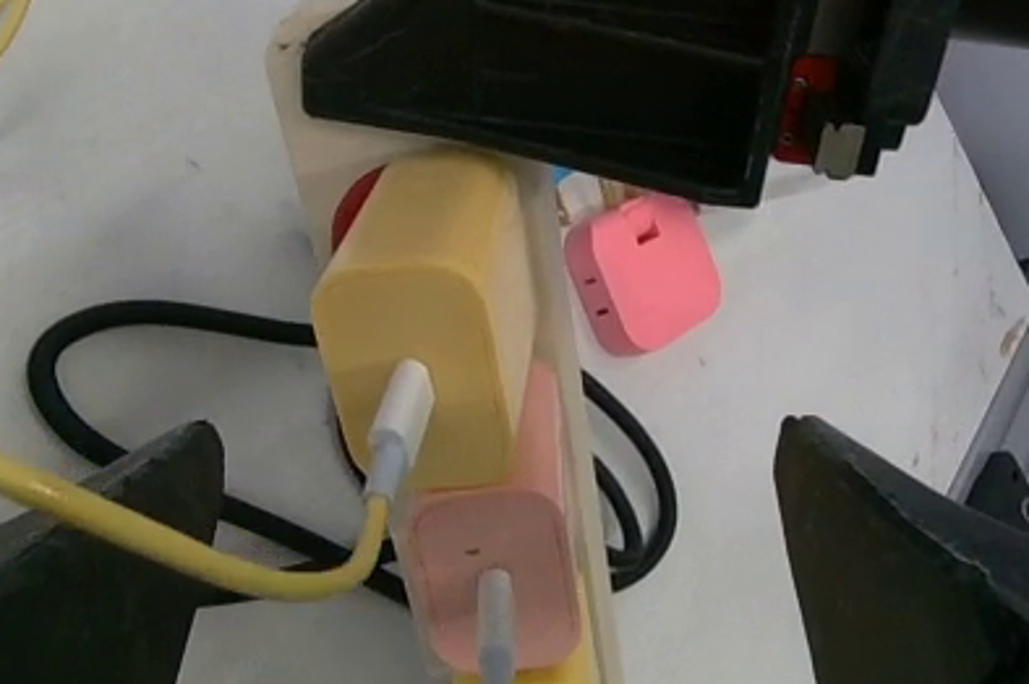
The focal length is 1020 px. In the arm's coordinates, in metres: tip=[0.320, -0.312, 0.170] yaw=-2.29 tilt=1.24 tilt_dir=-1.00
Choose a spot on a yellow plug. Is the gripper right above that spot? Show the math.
Yellow plug: at (427, 283)
Spot straight below the gripper: (469, 440)
Gap right in the picture: about -0.014 m
Gap up in the picture: about 0.019 m
Picture right, in the arm's axes = (cos(yaw), sin(yaw)) = (cos(-2.29), sin(-2.29)) = (-0.659, -0.752)
Picture up, in the arm's axes = (-sin(yaw), cos(yaw)) = (0.752, -0.659)
Move = gap right * picture right + gap up * picture up = -0.014 * (-0.659, -0.752) + 0.019 * (0.752, -0.659) = (0.024, -0.002) m
Goal = tip + move = (0.320, -0.312) + (0.024, -0.002) = (0.344, -0.314) m
Distance to move = sqrt(0.024^2 + (-0.002)^2) = 0.024 m
Lined up (within 0.02 m)? 0.024 >= 0.02, so no
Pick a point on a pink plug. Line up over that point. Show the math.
Pink plug: at (641, 264)
Spot straight below the gripper: (469, 440)
Gap right in the picture: about 0.177 m
Gap up in the picture: about 0.097 m
Picture right, in the arm's axes = (cos(yaw), sin(yaw)) = (cos(-2.29), sin(-2.29)) = (-0.659, -0.752)
Picture up, in the arm's axes = (-sin(yaw), cos(yaw)) = (0.752, -0.659)
Move = gap right * picture right + gap up * picture up = 0.177 * (-0.659, -0.752) + 0.097 * (0.752, -0.659) = (-0.044, -0.197) m
Goal = tip + move = (0.320, -0.312) + (-0.044, -0.197) = (0.276, -0.509) m
Distance to move = sqrt((-0.044)^2 + (-0.197)^2) = 0.202 m
Lined up to begin with (within 0.02 m)? 0.202 >= 0.02, so no
